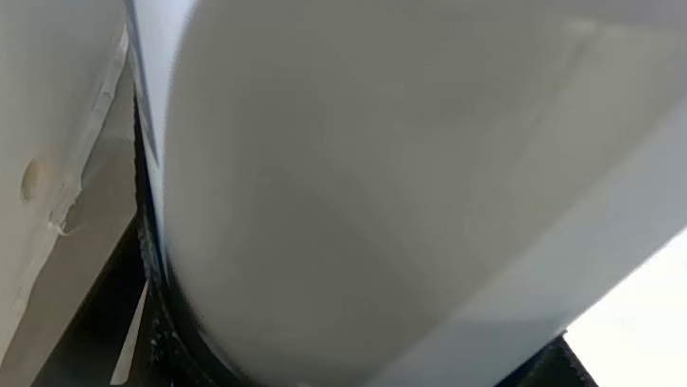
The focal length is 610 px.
The range from the camera to the spot at pixel (113, 43) is 10.7in.
The range from the camera to the spot at pixel (63, 96) is 9.4in.
The range from the camera to the spot at pixel (112, 35) is 10.6in.
The range from the camera to the spot at pixel (30, 354) is 8.6in.
